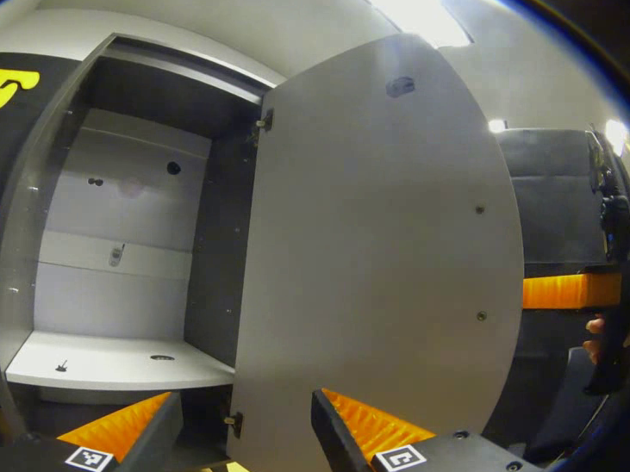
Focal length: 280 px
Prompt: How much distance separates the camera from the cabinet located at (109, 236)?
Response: About 481 millimeters.

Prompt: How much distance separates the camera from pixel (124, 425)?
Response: About 70 millimeters.

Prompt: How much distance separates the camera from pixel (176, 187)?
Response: About 613 millimeters.

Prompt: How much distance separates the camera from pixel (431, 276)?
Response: About 246 millimeters.

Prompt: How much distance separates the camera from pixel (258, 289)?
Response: About 397 millimeters.

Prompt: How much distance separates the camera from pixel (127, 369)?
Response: About 298 millimeters.

